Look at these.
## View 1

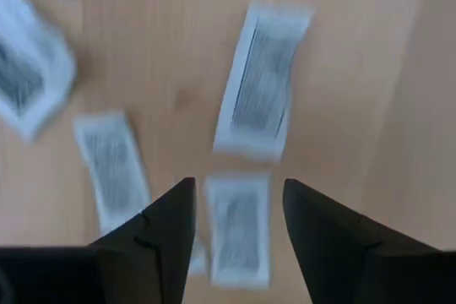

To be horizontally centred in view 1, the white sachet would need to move right.
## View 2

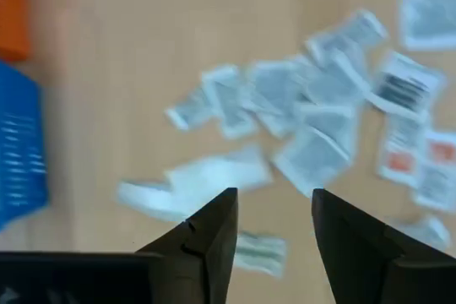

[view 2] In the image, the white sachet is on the right.
